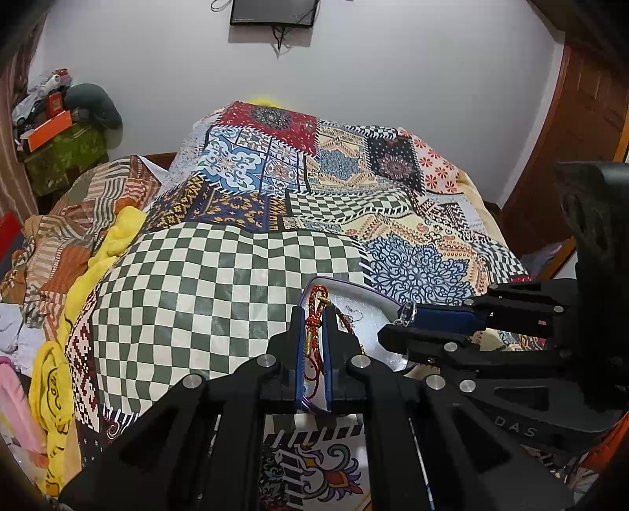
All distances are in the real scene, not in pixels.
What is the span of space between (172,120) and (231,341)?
4.583ft

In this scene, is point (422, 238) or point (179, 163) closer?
point (422, 238)

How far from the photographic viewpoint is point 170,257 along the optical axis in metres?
0.181

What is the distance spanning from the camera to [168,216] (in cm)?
23.3

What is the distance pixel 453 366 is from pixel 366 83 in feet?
4.509

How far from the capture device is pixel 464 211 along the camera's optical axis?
504 millimetres

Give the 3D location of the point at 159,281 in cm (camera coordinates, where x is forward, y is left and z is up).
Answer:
(16.5, 12.5, -2.2)

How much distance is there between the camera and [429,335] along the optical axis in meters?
0.112

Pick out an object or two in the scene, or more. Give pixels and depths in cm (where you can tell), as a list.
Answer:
- tin [377,303]: 18.3 cm
- wooden door [582,118]
- ring [407,313]
- red-and-gold braided cord bangle [315,315]

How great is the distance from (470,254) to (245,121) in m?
0.496

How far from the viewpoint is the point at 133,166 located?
2.014ft

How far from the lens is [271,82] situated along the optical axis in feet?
3.277

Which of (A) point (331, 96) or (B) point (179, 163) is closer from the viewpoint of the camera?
(B) point (179, 163)

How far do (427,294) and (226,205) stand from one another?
24.7 centimetres

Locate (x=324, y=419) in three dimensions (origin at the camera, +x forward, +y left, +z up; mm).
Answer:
(140, -7, -116)

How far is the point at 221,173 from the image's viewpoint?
1.146 ft

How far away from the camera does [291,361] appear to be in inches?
3.13

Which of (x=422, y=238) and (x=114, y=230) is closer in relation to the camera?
(x=422, y=238)
